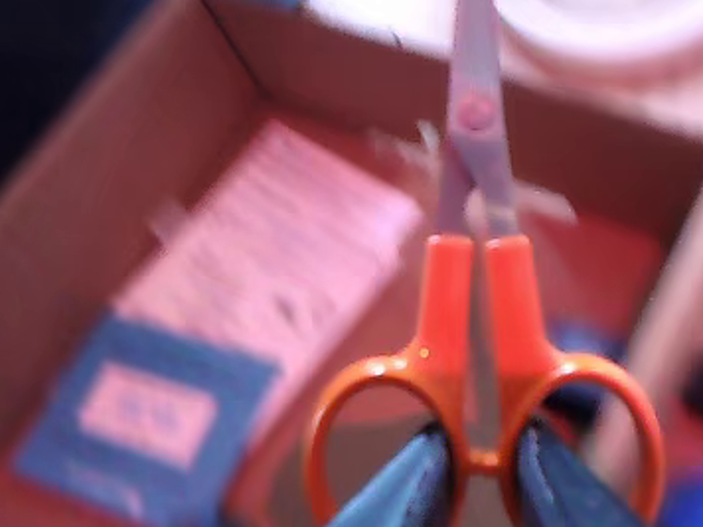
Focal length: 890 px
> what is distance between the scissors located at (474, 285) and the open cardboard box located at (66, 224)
Approx. 213 millimeters
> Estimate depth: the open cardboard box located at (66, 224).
Approx. 311 millimeters
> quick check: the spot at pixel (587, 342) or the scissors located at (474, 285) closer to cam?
The scissors located at (474, 285)
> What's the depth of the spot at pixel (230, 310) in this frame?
Approx. 325 millimeters
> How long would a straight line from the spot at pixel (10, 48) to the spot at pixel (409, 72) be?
Approx. 221 millimeters
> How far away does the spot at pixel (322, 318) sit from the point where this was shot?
Approx. 311 millimeters
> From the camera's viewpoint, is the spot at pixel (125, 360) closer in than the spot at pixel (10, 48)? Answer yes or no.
Yes
